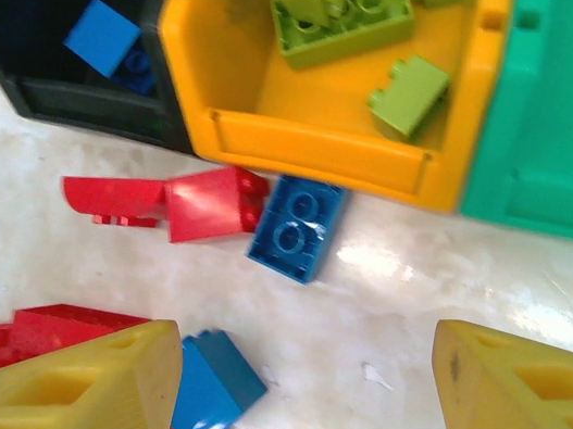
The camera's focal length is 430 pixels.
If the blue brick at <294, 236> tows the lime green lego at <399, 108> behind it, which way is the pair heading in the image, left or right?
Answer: left
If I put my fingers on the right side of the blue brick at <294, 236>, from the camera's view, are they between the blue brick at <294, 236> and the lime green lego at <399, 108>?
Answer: yes
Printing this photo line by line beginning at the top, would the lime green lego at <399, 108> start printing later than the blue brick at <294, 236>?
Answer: no
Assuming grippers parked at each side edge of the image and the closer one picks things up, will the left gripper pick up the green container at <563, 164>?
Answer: no
